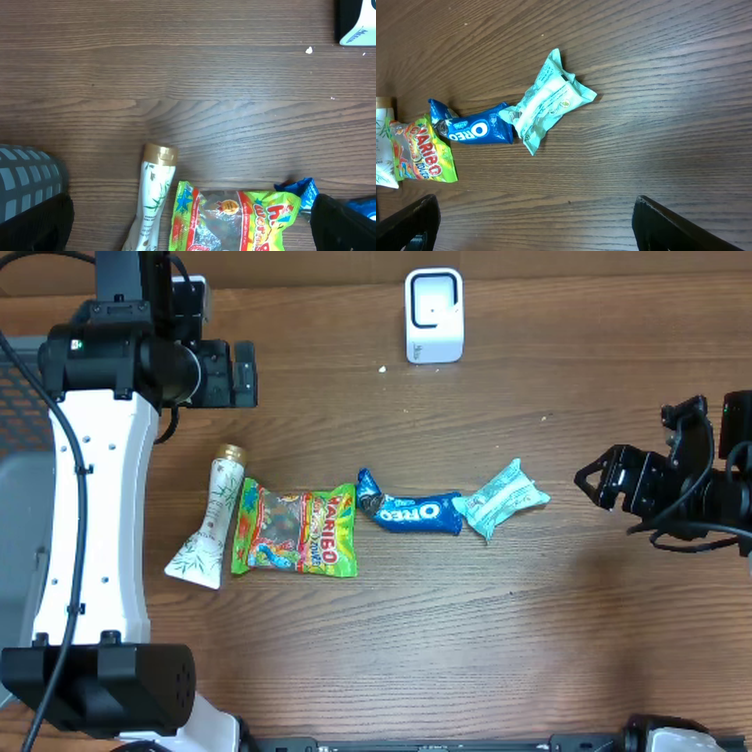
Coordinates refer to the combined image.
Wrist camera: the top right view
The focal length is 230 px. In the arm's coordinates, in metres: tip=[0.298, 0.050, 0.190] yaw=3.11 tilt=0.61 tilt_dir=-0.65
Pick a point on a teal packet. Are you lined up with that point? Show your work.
Teal packet: pixel (547, 101)
Going straight down, the gripper lands at: (619, 141)
Gap right in the image ≈ -0.077 m
Gap up in the image ≈ 0.047 m
Image right, in the arm's axes = (cos(yaw), sin(yaw)) = (cos(3.11), sin(3.11)) = (-1.000, 0.032)
Image up, in the arm's axes = (-sin(yaw), cos(yaw)) = (-0.032, -1.000)
Move = gap right * image right + gap up * image up = -0.077 * (-1.000, 0.032) + 0.047 * (-0.032, -1.000) = (0.075, -0.049) m
Goal = tip + move = (0.298, 0.050) + (0.075, -0.049) = (0.373, 0.001) m
Distance to move = sqrt(0.075^2 + (-0.049)^2) = 0.090 m
Lined up (within 0.02 m)? 0.090 >= 0.02, so no
